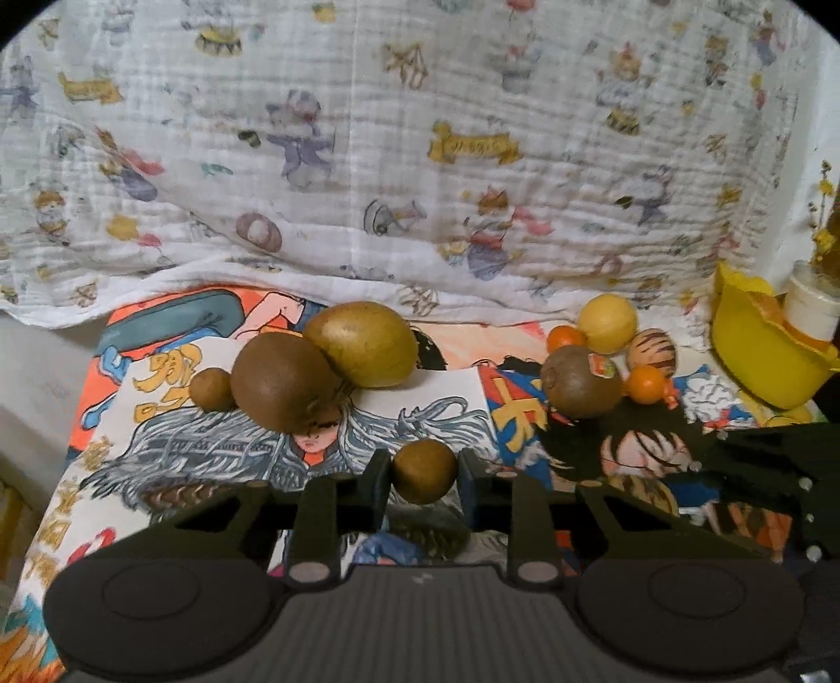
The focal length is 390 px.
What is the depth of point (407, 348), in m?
0.25
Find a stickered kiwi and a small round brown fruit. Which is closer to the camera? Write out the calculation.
Stickered kiwi: at (580, 381), depth ≈ 24.6 cm
Small round brown fruit: at (423, 469), depth ≈ 13.8 cm
Comparison: 13.8 < 24.6
Closer to the camera: small round brown fruit
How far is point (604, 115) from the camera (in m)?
0.24
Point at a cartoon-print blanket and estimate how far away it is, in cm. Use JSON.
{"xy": [420, 158], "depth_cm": 25.0}
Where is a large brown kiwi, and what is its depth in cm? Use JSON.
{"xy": [283, 386], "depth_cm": 19.7}
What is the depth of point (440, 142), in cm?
24.5
